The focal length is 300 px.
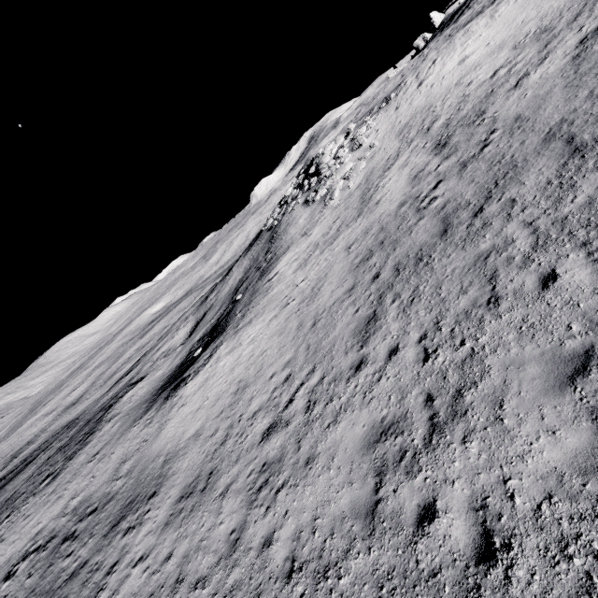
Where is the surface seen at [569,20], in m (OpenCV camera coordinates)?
(12.97, -13.37, 14.34)

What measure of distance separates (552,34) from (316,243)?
1542 centimetres

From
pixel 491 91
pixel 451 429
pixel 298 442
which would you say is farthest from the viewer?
pixel 491 91

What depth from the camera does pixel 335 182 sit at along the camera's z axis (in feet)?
76.7

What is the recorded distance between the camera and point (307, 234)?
21984 mm

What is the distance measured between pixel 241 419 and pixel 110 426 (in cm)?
1703

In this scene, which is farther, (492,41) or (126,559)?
(492,41)

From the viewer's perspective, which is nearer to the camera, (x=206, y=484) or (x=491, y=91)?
(x=206, y=484)

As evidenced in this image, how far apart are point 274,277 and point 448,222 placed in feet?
39.6

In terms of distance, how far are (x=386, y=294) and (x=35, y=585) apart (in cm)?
1875

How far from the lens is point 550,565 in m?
4.15

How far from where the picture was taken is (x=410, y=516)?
5684 mm

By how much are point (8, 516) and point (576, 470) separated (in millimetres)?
35112

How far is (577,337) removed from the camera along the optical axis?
583cm

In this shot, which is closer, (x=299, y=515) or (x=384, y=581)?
(x=384, y=581)

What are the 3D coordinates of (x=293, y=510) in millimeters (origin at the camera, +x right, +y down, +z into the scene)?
(-128, 5262, 7434)

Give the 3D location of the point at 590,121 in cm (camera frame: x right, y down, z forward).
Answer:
(915, -555, 937)

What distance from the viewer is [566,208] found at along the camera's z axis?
7961 millimetres

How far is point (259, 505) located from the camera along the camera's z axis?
8.28m

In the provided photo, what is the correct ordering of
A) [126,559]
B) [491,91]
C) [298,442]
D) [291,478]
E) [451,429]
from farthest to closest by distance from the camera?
[491,91], [126,559], [298,442], [291,478], [451,429]

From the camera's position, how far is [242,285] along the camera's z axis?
2705 centimetres

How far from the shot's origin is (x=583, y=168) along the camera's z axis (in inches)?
332

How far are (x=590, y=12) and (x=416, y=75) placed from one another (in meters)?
11.9
